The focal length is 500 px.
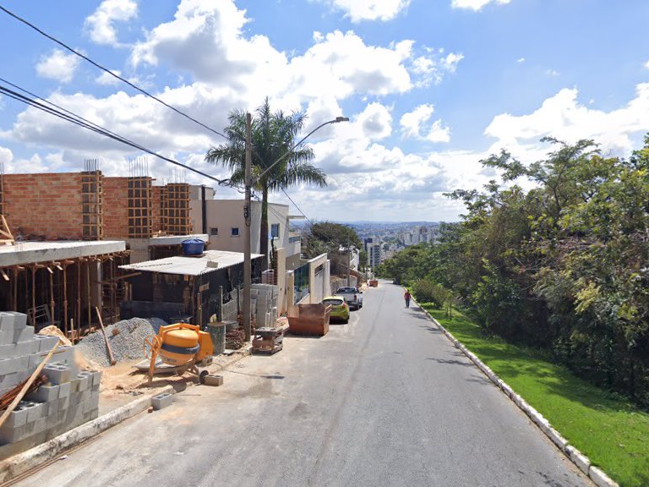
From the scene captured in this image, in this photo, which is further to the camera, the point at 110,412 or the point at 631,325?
the point at 631,325

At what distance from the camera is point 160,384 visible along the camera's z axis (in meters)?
11.8

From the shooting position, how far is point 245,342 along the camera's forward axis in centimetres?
1814

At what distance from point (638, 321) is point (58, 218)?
18525mm

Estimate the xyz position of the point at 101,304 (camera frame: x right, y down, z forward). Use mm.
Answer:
(-7627, 2097, 16693)

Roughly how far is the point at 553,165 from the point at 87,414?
20.5 metres

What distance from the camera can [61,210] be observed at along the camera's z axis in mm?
17485

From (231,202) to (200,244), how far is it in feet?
26.0

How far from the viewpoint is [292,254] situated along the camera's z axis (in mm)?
39918

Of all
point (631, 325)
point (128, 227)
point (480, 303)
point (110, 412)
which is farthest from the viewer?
point (480, 303)

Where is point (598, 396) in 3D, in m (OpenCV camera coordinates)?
(7.41, 4.14, 14.20)

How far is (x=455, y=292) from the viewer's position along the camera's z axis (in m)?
40.7

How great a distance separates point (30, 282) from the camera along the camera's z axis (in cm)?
1547

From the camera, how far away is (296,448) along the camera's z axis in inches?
327

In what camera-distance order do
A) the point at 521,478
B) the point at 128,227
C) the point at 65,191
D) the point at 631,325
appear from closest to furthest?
the point at 521,478 → the point at 631,325 → the point at 65,191 → the point at 128,227

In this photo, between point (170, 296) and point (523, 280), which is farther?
point (523, 280)

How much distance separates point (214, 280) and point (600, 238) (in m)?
13.4

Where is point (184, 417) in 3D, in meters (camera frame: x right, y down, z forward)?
(-2.76, 3.42, 9.73)

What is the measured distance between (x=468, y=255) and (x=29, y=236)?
2222cm

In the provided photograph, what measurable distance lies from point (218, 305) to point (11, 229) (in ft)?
26.7

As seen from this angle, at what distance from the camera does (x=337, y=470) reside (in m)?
7.53

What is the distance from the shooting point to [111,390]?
35.8 feet

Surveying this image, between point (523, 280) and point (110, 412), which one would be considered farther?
point (523, 280)
